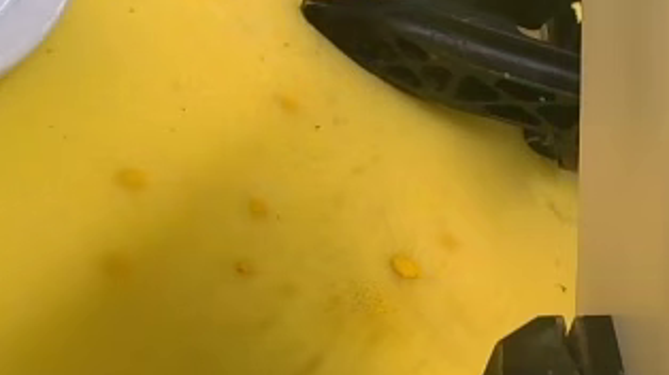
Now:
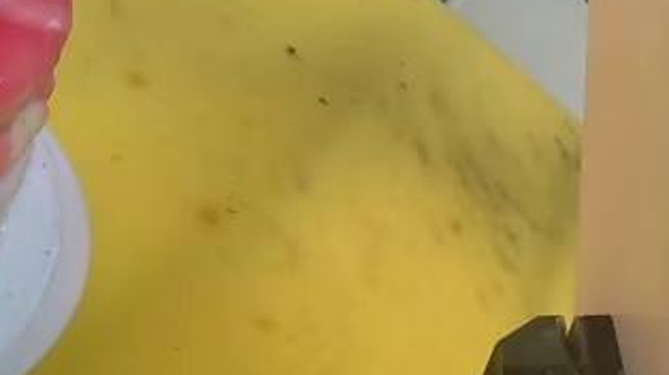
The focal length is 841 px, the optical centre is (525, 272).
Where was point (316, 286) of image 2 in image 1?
[347, 78]
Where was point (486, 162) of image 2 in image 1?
hidden
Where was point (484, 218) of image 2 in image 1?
hidden
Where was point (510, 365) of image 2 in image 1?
on the gripper
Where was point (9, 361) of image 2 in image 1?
out of view
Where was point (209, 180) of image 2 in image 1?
out of view
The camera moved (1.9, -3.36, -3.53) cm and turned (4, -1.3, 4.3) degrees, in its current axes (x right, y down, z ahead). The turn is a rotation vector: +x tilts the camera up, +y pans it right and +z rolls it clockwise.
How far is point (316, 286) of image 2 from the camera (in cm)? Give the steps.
Same point in image 1: (347, 78)
Lens distortion: small
Without the rotation = (347, 78) rotated by (-4, 1.3, -4.3) degrees = (357, 153)
Parallax in y = 153 - 286 = -133 px
Pixels from centre = 153 - 272 = -119 px
Depth = (focal length × move down - pixels from centre × move ahead) / parallax = (841 × (-3.36) - (-119) × (-3.53)) / (-133) = (-2825.76 - 420.07) / (-133) = -3245.83 / (-133) = 24.4 cm
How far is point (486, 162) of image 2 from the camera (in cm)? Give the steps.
Same point in image 1: hidden, so can't triangulate
Depth ≈ 35.4 cm
